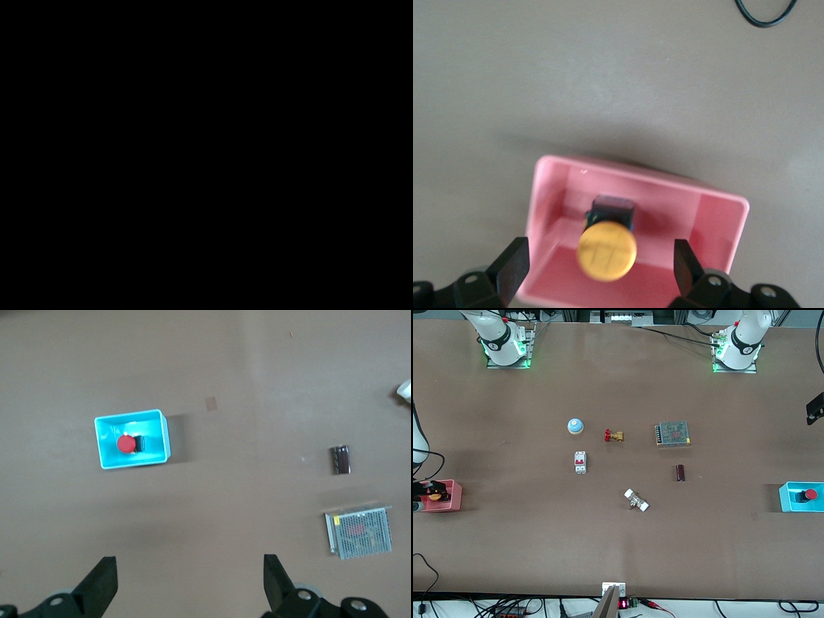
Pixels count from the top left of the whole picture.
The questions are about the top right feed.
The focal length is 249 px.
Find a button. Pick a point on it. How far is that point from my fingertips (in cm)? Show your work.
Where the fingertips would meet: pixel (603, 245), depth ≈ 16.4 cm
Button: pixel (606, 251), depth ≈ 15.9 cm
Forward = object depth − fingertip depth = 15.9 − 16.4 = -0.5 cm
Right of the fingertips ≈ 0.2 cm
Down from the fingertips ≈ 0.2 cm
Total distance = √(forward² + right² + down²) = √((-0.5)² + 0.2² + 0.2²) = 0.6 cm
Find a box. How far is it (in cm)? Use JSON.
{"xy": [715, 224], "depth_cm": 20.1}
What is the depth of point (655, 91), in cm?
22.4
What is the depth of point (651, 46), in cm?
21.8
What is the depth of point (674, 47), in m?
0.218
